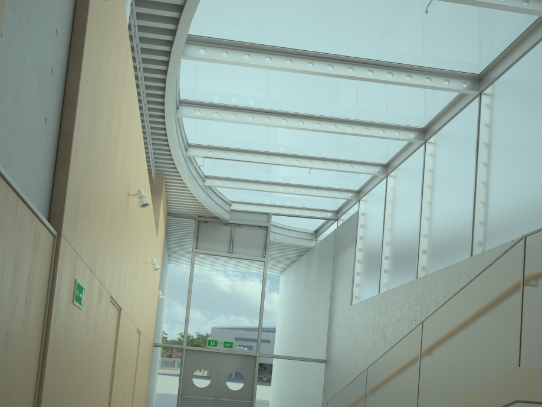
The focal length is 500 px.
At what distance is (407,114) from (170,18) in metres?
4.60

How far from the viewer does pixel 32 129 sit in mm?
2381

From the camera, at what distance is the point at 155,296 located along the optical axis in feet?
37.9

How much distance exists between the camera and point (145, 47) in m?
6.95

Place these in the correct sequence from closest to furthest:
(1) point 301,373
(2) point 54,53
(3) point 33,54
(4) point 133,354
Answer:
(3) point 33,54, (2) point 54,53, (4) point 133,354, (1) point 301,373

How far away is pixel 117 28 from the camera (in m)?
4.04

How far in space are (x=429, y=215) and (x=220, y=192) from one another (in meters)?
6.06

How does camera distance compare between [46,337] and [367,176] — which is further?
[367,176]

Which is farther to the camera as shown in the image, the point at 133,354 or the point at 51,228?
the point at 133,354

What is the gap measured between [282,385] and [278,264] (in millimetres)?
3341

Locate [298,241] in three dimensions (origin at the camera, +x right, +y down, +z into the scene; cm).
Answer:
(76, 104, 1429)

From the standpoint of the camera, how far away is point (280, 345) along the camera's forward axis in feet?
43.4

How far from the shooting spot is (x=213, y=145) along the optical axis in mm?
10833

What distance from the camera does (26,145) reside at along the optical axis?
2296mm

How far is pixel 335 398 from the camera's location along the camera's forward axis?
7384mm

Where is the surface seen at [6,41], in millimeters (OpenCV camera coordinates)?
(-968, -566, 2054)

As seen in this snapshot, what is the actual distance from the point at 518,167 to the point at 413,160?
11.4ft

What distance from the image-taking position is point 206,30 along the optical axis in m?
7.45

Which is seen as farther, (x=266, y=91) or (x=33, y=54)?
(x=266, y=91)

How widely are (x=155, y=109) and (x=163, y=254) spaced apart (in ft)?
18.8

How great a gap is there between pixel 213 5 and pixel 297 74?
183 cm

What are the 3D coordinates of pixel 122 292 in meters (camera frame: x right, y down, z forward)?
(-1.61, 0.94, 5.39)

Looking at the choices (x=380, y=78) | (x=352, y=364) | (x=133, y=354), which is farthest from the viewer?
(x=352, y=364)
